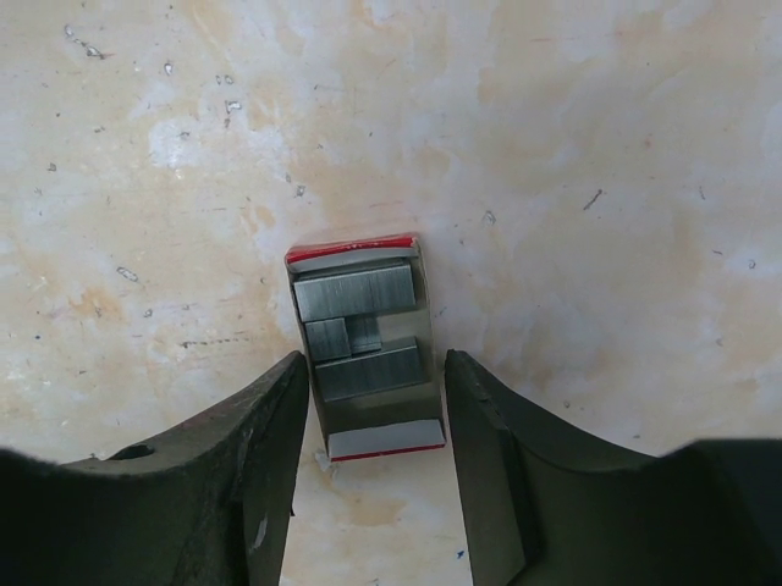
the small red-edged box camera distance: 0.137 m
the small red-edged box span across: 0.038 m
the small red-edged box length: 0.067 m
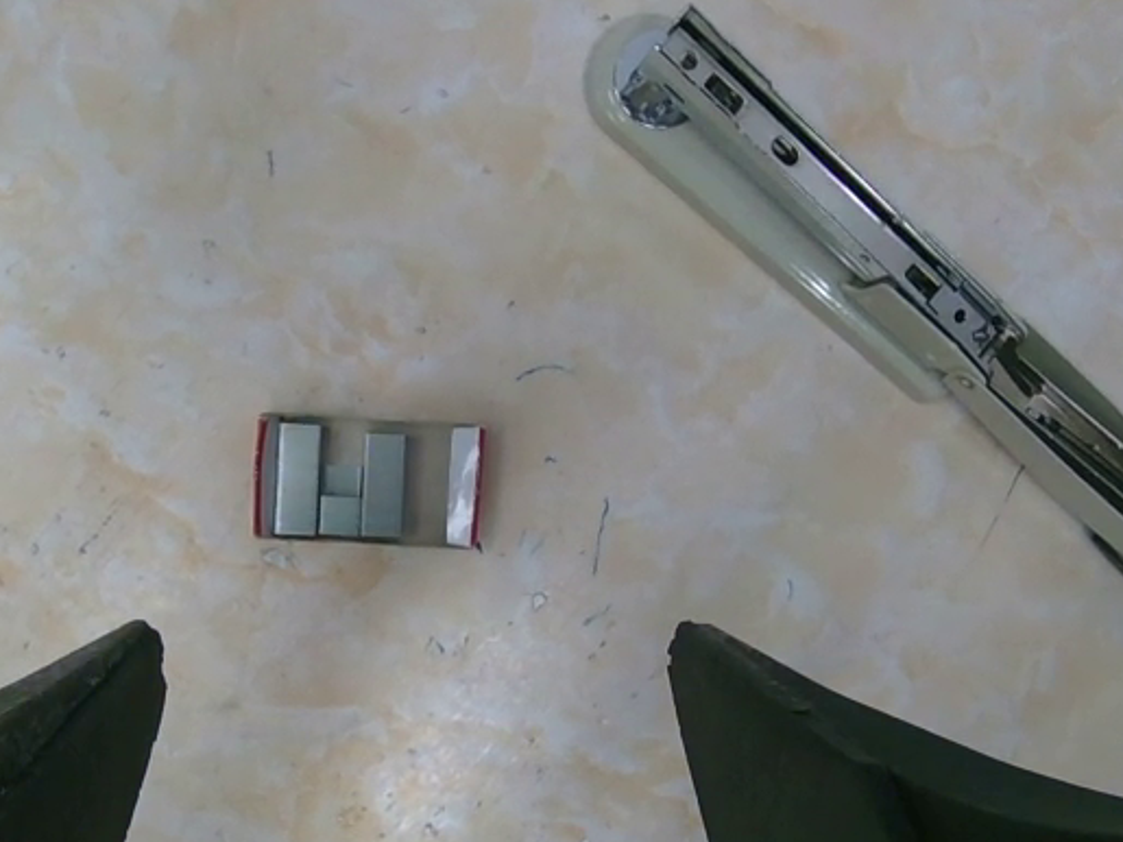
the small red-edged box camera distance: 0.264 m
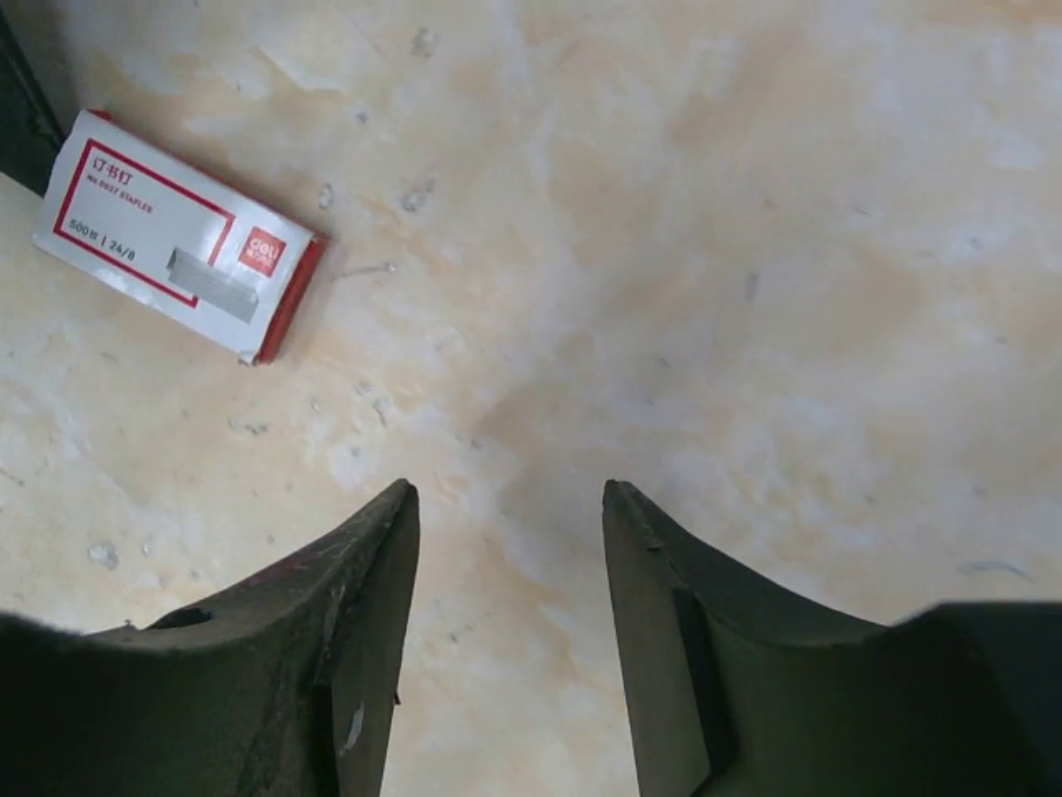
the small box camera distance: 0.169 m
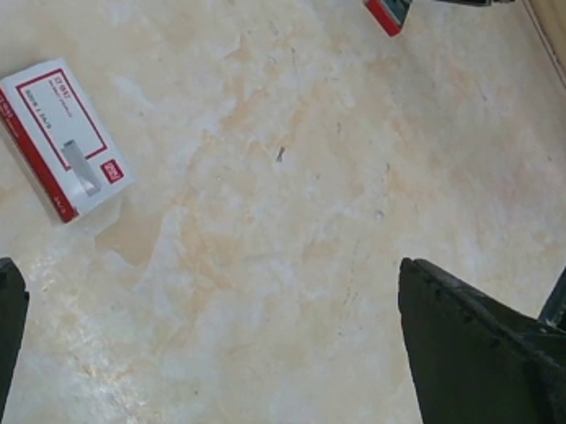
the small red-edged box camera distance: 0.284 m
